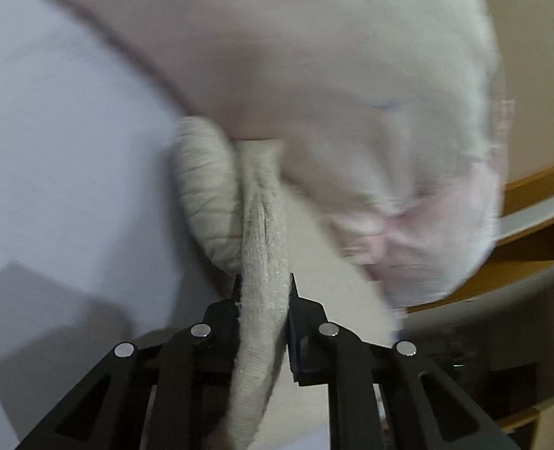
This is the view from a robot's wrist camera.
depth order pixel (413,121) vs pixel (238,226) - farther: pixel (413,121)
depth order pixel (284,125) vs pixel (459,204) - farther: pixel (459,204)
depth order pixel (362,253) vs pixel (254,308) - farther: pixel (362,253)
direct distance pixel (238,226)–pixel (459,204): 16.5 inches
pixel (86,45) camera range: 3.5 inches
line length pixel (413,121) to pixel (284,125): 4.8 inches
